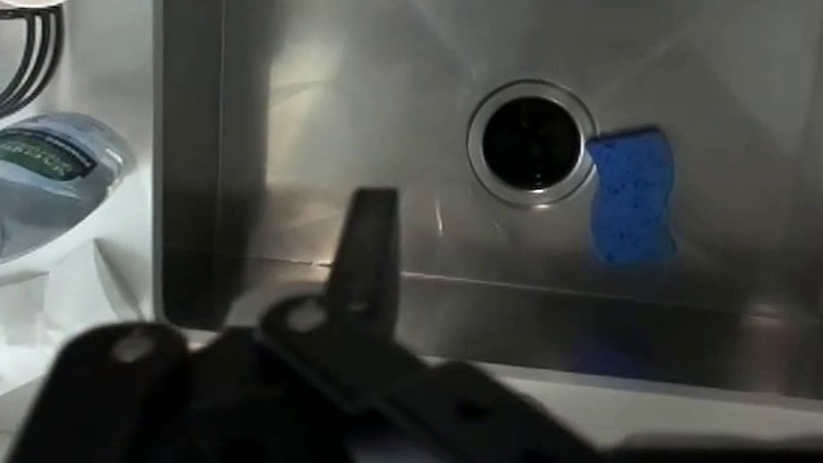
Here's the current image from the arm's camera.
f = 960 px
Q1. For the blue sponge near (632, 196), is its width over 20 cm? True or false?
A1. False

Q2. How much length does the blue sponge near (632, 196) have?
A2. 12.4 cm

